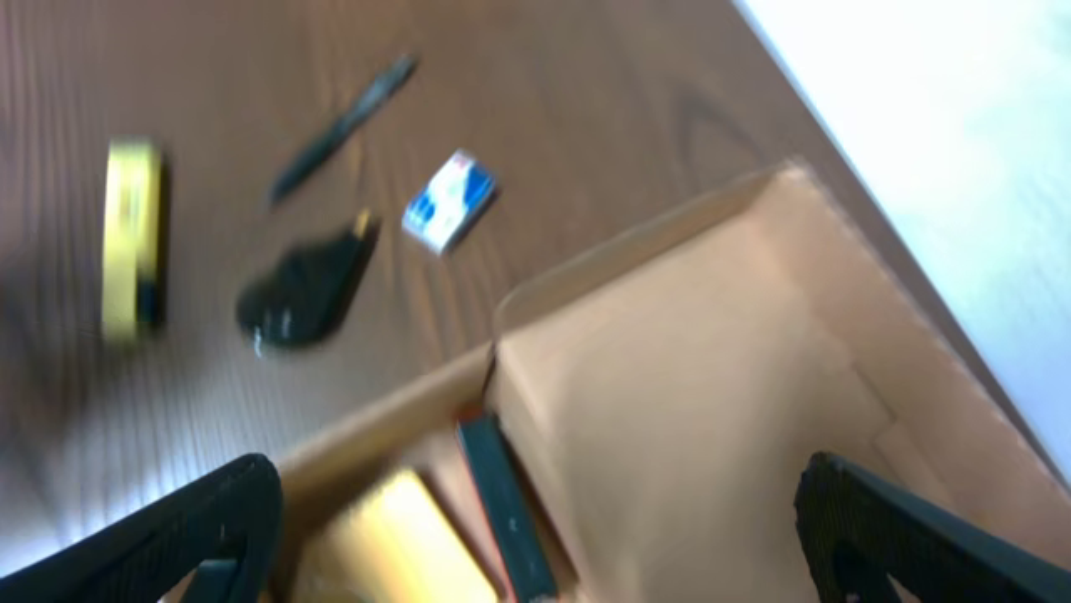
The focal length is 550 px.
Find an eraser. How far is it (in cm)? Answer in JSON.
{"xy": [444, 210], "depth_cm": 32.4}
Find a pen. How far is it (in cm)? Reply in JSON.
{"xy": [392, 77], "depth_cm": 36.6}
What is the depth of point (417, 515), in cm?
26.8
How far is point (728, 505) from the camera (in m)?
0.203
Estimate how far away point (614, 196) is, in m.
0.363
